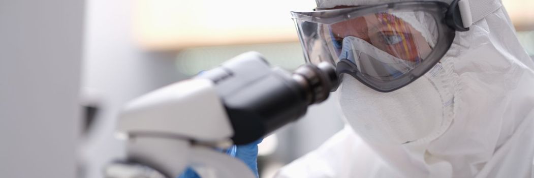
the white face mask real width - 11.4 cm
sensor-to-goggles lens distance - 76.4 cm
